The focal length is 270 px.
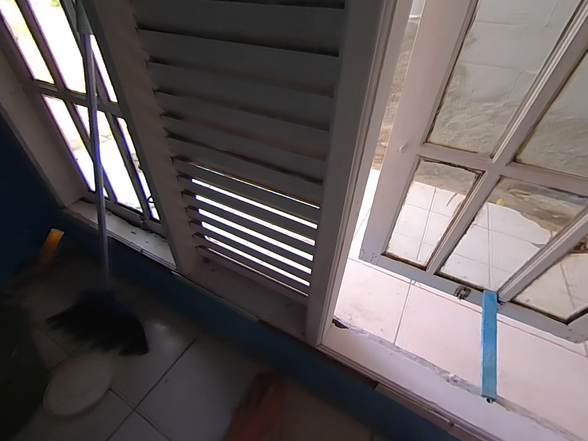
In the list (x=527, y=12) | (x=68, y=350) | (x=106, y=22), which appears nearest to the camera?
(x=106, y=22)

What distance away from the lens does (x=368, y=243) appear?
0.870 m

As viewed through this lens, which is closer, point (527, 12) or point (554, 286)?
point (554, 286)

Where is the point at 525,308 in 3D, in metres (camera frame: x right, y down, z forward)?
(0.633, 0.242, 0.748)

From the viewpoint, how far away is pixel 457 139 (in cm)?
197.0

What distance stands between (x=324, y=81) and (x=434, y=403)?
0.717 m

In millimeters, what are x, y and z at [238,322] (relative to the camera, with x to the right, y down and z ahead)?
(-214, 398, 1063)

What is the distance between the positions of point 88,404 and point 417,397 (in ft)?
3.144

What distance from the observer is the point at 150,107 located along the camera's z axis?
561 millimetres

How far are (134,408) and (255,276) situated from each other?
53.9cm

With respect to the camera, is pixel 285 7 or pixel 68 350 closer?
pixel 285 7

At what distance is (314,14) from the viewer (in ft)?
1.371

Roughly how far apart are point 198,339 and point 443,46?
1.105m

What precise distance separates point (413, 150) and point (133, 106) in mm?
577

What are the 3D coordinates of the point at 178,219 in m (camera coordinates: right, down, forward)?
(-0.326, -0.004, 0.773)

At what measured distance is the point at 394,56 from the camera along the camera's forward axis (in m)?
0.319

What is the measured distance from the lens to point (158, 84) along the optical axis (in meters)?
0.550

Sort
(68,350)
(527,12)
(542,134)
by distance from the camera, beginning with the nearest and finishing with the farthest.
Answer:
(68,350) → (527,12) → (542,134)

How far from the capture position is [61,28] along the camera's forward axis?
776mm

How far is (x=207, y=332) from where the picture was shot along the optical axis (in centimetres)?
103.7

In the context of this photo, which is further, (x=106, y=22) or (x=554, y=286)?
(x=554, y=286)

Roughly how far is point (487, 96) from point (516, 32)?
35.2 centimetres

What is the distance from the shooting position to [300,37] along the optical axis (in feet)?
1.432
